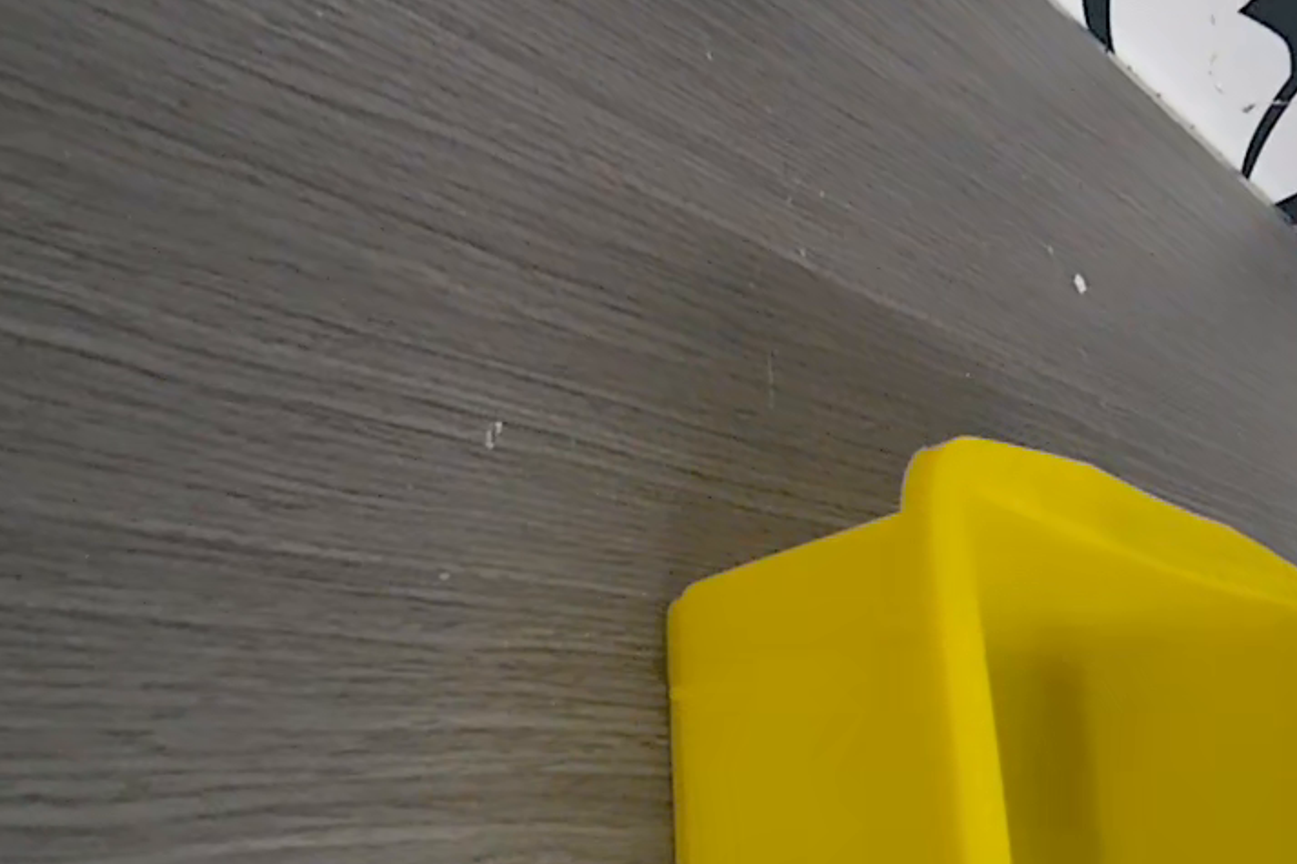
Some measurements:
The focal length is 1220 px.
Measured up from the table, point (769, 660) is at 30 millimeters.
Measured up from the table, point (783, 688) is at 34 millimeters.
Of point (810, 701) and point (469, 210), point (469, 210) is lower.
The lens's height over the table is 174 millimeters.
